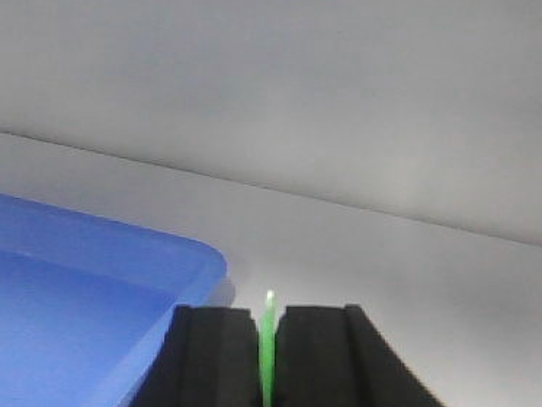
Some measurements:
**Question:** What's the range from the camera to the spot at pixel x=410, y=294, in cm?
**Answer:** 49 cm

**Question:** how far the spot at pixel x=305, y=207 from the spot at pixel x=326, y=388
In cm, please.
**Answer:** 51 cm

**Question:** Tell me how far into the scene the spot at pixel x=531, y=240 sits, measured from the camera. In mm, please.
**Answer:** 578 mm

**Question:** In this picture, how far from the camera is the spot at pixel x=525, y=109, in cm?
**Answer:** 54 cm

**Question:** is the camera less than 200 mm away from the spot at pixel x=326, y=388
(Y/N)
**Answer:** Y

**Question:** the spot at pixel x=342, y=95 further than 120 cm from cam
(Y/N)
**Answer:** N

